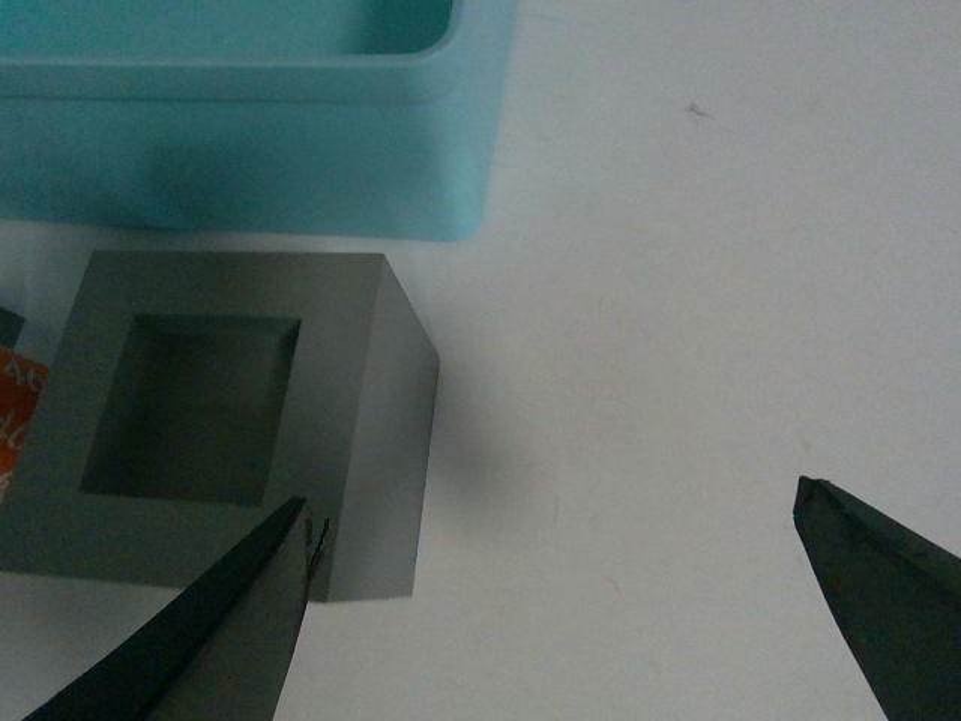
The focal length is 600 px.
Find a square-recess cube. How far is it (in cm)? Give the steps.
Location: (227, 422)
Endpoints: (40, 398), (429, 435)
Size in the image = √((429 - 40)² + (435 - 398)²) = 391 px
Real size ≈ 11.7 cm
Distance from the camera = focal length · real size / size in the image = 600 · 11.7 / 391 = 18.0 cm
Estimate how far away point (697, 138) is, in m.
0.265
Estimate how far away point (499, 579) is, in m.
0.211
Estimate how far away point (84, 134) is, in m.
0.212
